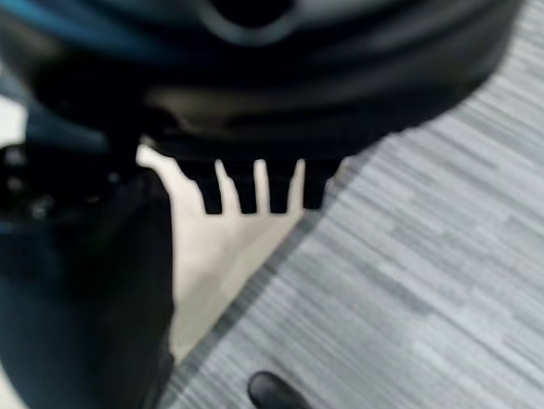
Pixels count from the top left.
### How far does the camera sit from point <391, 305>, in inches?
23.6 inches.

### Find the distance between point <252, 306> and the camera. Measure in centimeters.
60.3 centimeters.

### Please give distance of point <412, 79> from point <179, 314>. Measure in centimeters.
34.7 centimeters.

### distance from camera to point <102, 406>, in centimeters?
8.5 centimeters.

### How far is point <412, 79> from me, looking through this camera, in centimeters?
5.3 centimeters.

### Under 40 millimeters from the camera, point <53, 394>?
No.

